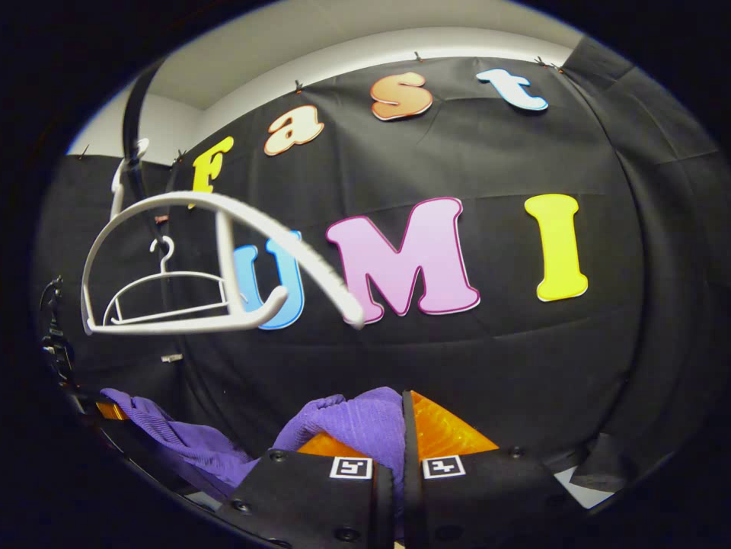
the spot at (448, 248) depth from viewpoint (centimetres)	52
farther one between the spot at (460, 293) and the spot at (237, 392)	spot at (237, 392)
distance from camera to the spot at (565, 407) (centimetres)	42
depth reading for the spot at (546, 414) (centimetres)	44
